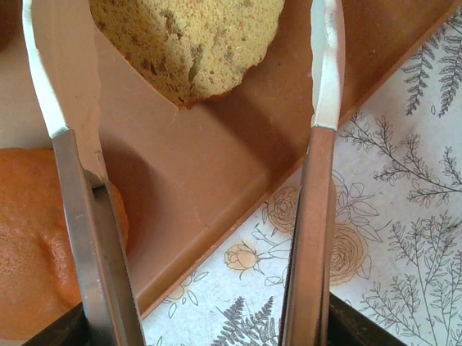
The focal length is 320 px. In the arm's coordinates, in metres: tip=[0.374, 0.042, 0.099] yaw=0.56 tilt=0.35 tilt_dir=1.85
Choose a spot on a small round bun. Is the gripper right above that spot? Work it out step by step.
Small round bun: pixel (7, 280)
Where the gripper would land: (191, 236)
Offset right in the image ≈ -0.076 m
Offset up in the image ≈ -0.003 m
Image right, in the arm's axes = (cos(yaw), sin(yaw)) = (cos(0.56), sin(0.56)) = (0.847, 0.531)
Image up, in the arm's axes = (-sin(yaw), cos(yaw)) = (-0.531, 0.847)
Move = offset right * image right + offset up * image up = -0.076 * (0.847, 0.531) + (-0.003) * (-0.531, 0.847) = (-0.063, -0.043) m
Goal = tip + move = (0.374, 0.042) + (-0.063, -0.043) = (0.311, -0.001) m
Distance to move = sqrt((-0.063)^2 + (-0.043)^2) = 0.076 m
Lined up (within 0.02 m)? 0.076 >= 0.02, so no
